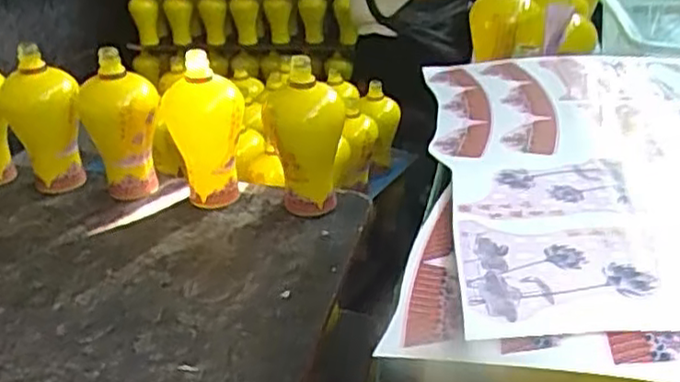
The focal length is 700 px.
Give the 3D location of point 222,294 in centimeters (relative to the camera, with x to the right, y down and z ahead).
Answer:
(-13.1, 11.4, 77.6)

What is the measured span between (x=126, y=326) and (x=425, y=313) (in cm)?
48.2

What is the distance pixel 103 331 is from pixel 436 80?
0.424 meters

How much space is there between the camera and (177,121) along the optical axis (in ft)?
2.901

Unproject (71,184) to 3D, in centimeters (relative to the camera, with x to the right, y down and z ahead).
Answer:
(-37.4, -0.9, 97.5)

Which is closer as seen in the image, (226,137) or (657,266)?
(657,266)

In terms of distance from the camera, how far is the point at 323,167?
2.825 feet

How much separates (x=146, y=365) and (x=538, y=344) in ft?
1.602

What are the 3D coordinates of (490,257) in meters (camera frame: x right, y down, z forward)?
(0.076, 0.033, 0.350)

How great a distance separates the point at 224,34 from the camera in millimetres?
1775

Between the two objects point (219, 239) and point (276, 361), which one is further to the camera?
point (219, 239)

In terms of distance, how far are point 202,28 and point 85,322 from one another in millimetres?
1214

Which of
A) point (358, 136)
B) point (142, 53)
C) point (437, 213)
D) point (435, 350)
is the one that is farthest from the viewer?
point (142, 53)

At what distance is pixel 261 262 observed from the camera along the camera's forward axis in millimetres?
832

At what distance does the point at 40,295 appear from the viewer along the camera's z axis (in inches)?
31.05

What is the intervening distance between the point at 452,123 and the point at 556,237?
16.8cm

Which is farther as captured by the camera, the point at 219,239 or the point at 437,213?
the point at 219,239

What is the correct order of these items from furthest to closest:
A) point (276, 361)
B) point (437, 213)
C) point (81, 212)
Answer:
point (81, 212) → point (276, 361) → point (437, 213)

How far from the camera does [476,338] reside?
305mm

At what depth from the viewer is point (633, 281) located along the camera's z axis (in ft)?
1.047

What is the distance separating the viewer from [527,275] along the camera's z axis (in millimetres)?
334

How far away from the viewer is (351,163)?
1303mm

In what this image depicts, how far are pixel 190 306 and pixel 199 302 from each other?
0.033ft
